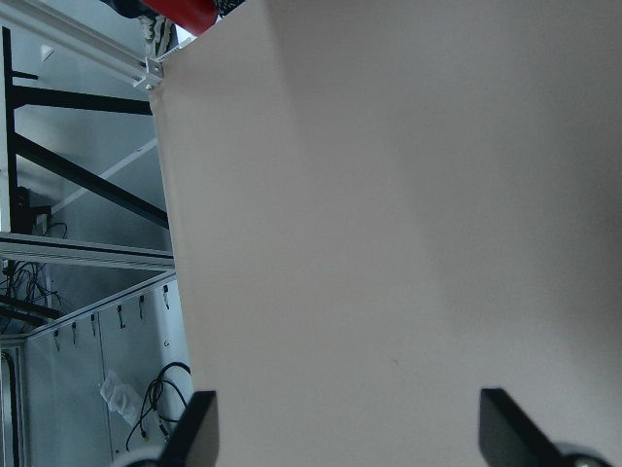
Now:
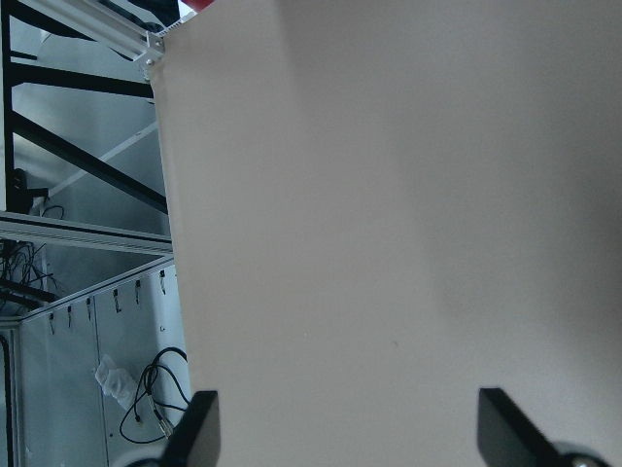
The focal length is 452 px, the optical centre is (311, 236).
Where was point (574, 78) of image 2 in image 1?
[562, 98]
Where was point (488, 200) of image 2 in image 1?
[482, 219]
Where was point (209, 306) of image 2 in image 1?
[212, 326]
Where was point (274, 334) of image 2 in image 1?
[276, 352]
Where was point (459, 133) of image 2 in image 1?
[451, 153]
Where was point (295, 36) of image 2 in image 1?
[291, 60]
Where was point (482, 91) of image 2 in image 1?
[473, 112]
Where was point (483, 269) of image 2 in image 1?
[479, 286]
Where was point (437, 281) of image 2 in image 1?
[435, 299]
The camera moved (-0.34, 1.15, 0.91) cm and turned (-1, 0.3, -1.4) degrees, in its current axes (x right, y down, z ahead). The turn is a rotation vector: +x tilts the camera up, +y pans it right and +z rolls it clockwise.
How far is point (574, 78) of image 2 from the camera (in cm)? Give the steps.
Match in image 1: (562, 98)
Lens distortion: small
Without the rotation = (562, 98) rotated by (1, -0.3, 1.4) degrees = (564, 96)
Shift in y = 96 - 78 = 18 px
Pixels from centre = 96 - 236 = -140 px
Depth = (focal length · move down - pixels from centre · move ahead) / shift = (452 · 1.15 - (-140) · 0.91) / 18 = (519.8 - (-127.4)) / 18 = 647.2 / 18 = 36.0 cm
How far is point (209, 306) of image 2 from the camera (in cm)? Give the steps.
Match in image 1: (212, 326)
Lens distortion: small
Without the rotation = (212, 326) rotated by (1, -0.3, 1.4) degrees = (208, 315)
Shift in y = 315 - 306 = 9 px, too small to triangulate
Depth by eye ≈ 51.1 cm
